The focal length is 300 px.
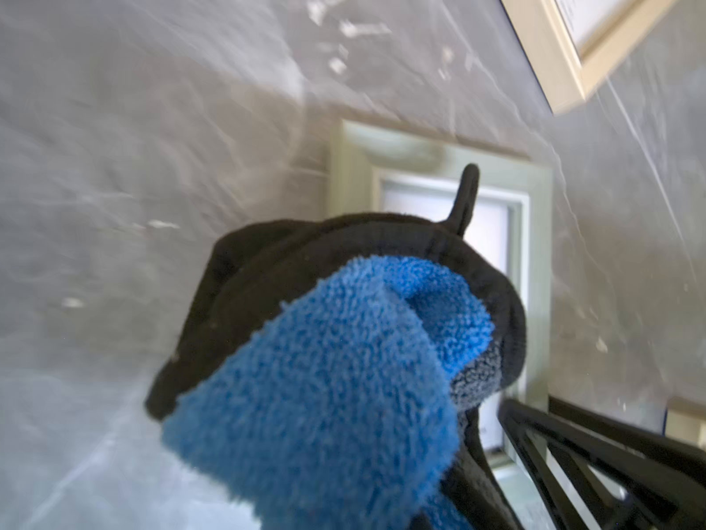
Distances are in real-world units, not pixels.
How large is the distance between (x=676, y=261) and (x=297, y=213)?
354 millimetres

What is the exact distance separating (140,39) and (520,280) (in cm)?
23.5

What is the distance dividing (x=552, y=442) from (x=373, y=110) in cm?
19.2

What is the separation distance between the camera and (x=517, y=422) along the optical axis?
183 mm

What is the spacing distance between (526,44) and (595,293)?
0.585 ft

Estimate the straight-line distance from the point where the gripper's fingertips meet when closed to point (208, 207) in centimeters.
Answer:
10.2

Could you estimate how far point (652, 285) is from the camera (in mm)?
267

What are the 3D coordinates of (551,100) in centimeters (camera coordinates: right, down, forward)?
(13.9, -10.9, 21.0)

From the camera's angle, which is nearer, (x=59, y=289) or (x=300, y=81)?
(x=59, y=289)

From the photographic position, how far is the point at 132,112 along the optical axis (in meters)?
0.119

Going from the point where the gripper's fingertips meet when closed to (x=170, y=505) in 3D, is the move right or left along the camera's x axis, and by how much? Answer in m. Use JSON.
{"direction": "left", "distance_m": 0.077}

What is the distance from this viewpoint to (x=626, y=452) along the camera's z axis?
13.8 centimetres

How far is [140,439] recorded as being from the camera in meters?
0.124

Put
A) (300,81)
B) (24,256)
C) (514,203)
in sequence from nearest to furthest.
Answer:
1. (24,256)
2. (300,81)
3. (514,203)

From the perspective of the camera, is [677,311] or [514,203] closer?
[514,203]

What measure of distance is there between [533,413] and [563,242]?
117 mm

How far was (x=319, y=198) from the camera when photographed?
149 millimetres

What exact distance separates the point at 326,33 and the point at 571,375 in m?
0.269

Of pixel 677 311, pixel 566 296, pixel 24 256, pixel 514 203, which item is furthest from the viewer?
pixel 677 311

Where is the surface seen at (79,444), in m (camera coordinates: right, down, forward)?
(-0.109, 0.067, 0.116)

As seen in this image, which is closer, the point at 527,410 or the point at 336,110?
the point at 336,110

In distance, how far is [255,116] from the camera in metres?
0.137

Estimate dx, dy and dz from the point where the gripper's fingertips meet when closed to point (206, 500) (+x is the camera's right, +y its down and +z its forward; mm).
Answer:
(-64, 51, 38)

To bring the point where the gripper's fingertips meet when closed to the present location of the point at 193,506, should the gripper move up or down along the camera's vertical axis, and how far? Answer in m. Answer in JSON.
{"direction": "down", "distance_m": 0.053}

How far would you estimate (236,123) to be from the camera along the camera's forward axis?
13.4 cm

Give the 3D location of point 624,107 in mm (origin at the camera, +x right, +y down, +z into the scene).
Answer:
(223, -122, 248)

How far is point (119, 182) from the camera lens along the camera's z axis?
118 millimetres
